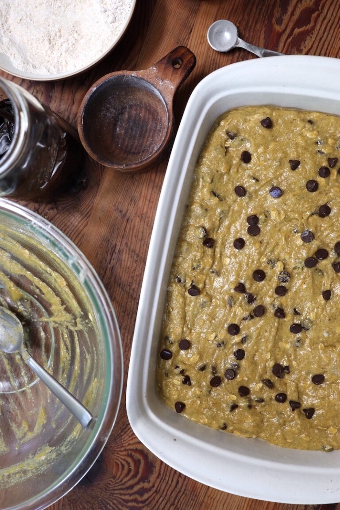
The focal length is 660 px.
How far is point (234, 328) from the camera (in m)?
0.575
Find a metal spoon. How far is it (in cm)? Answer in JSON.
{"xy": [232, 40], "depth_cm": 59.5}
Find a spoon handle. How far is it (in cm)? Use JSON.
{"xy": [61, 392], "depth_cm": 57.1}
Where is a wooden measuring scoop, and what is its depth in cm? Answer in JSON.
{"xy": [133, 113], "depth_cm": 60.6}
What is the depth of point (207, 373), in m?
0.588
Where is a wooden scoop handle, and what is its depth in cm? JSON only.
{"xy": [170, 72], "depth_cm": 57.7}
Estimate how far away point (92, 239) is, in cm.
62.5
